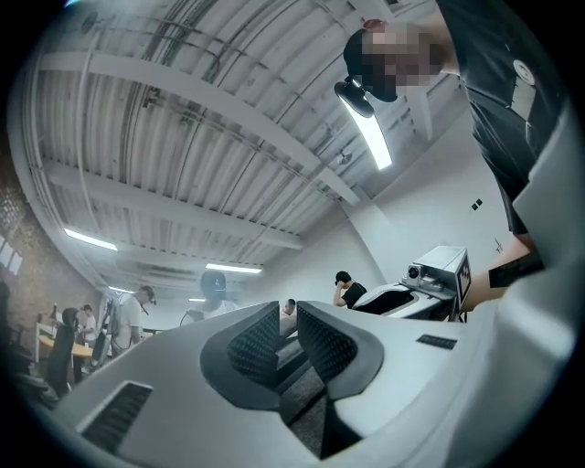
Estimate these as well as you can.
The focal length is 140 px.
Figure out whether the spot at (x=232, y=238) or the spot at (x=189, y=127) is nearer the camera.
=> spot at (x=189, y=127)
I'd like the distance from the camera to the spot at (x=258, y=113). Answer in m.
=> 1.01
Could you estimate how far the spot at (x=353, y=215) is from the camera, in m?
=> 2.43
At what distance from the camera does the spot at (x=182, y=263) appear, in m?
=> 2.64
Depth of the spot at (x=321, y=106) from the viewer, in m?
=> 1.27
